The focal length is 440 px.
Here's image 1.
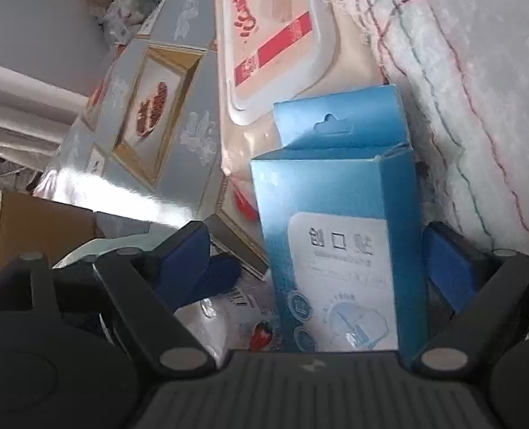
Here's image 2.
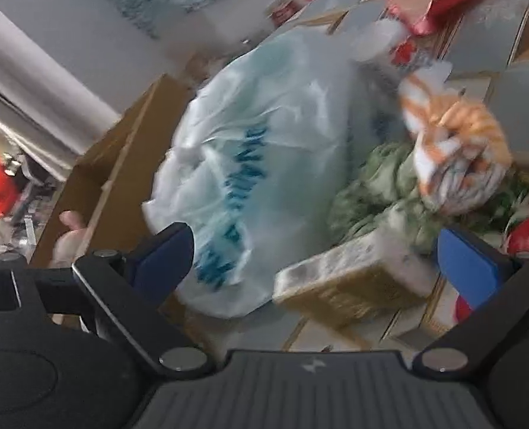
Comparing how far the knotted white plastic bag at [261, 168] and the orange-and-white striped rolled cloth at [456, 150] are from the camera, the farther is the knotted white plastic bag.
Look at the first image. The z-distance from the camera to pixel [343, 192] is 13.3 cm.
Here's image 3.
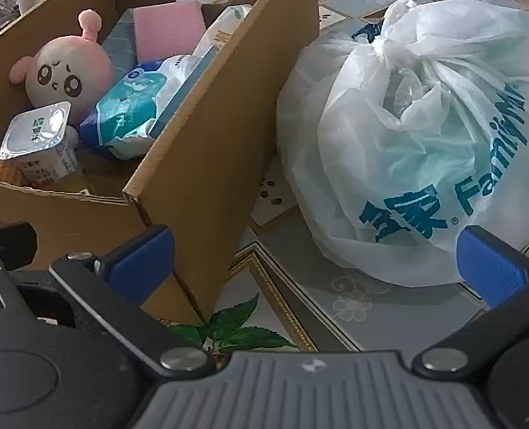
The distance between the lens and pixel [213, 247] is 27.3 cm.
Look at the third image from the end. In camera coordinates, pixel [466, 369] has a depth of 5.7 cm.
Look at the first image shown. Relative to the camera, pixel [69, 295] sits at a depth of 8.6 cm.
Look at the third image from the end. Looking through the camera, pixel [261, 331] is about 21.2 cm away.
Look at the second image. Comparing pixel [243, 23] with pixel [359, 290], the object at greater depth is pixel [243, 23].
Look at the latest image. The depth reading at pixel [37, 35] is 40.6 cm.
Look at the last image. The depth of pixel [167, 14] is 46.0 cm.
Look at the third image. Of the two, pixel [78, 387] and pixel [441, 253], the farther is pixel [441, 253].
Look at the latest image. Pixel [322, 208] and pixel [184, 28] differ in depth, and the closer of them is pixel [322, 208].
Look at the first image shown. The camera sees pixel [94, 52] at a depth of 174.1 cm.
